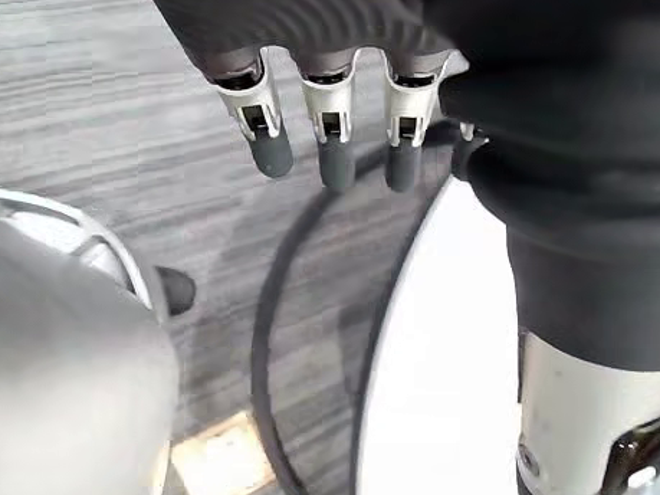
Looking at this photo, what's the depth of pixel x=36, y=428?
15.2 centimetres.
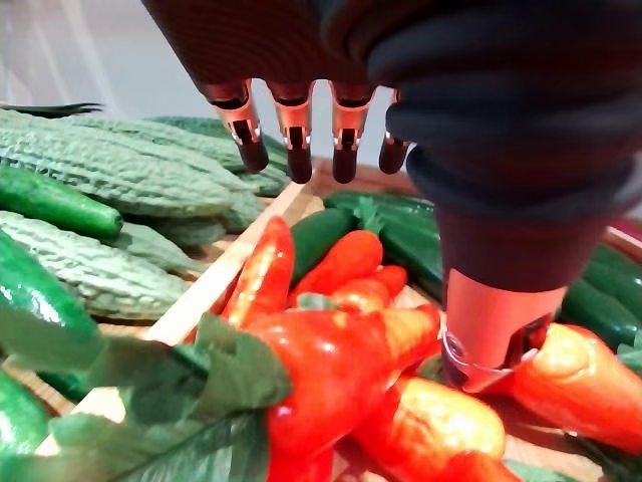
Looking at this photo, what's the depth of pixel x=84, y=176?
20.6 centimetres.
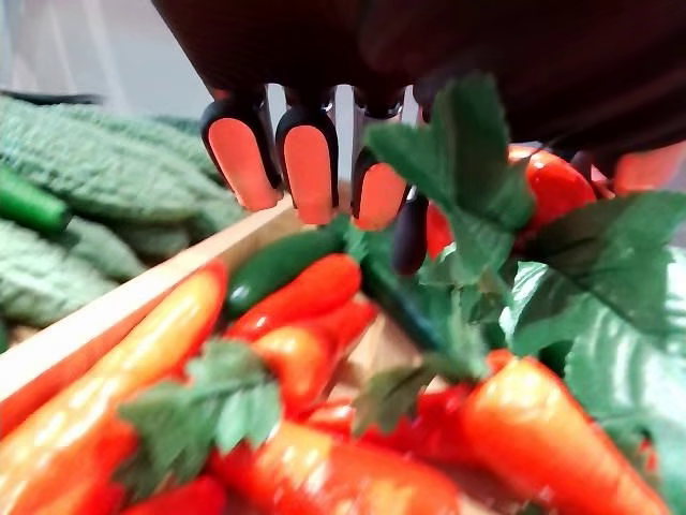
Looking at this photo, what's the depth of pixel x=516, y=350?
10.0 centimetres.
